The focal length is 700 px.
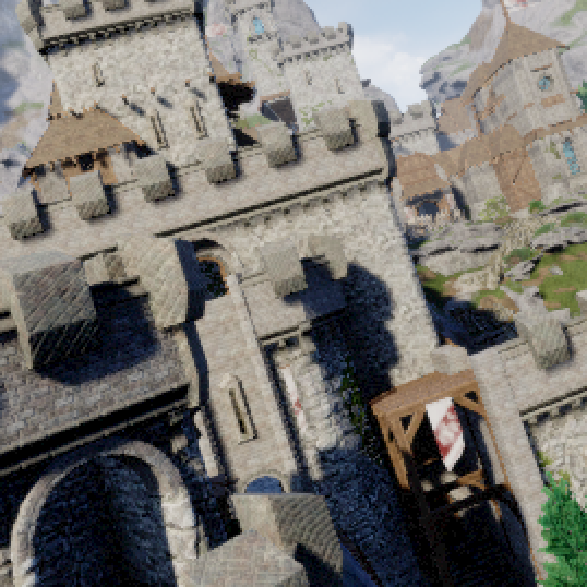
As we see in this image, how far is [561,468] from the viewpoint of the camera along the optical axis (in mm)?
28451

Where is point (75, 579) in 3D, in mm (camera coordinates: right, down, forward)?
(-5182, 6752, 17941)

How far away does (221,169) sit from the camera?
3288cm

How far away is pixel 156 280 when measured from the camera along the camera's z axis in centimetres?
1537

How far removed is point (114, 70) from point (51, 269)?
35457 millimetres

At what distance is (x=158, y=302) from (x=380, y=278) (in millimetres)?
20234

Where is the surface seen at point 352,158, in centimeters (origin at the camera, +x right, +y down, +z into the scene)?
(296, -683, 3398)

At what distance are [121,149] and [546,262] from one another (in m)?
39.0

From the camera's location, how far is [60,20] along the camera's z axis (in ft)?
147

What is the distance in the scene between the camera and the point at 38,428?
1373cm

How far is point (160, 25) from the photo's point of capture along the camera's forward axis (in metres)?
46.0

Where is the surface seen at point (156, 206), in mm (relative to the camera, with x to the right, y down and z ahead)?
(-6364, -4252, 32978)

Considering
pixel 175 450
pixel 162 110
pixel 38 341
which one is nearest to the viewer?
pixel 38 341

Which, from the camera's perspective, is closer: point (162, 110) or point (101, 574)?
point (101, 574)

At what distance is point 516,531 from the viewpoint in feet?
98.6

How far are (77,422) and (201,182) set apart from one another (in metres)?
20.7

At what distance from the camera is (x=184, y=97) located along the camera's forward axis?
45913 millimetres

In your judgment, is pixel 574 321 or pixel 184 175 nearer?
pixel 574 321

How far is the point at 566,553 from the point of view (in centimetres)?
844

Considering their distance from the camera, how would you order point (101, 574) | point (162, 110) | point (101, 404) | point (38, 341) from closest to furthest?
point (38, 341), point (101, 404), point (101, 574), point (162, 110)

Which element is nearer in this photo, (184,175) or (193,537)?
(193,537)

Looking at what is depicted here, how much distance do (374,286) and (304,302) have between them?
5.87m

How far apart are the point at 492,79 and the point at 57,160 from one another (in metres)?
52.5
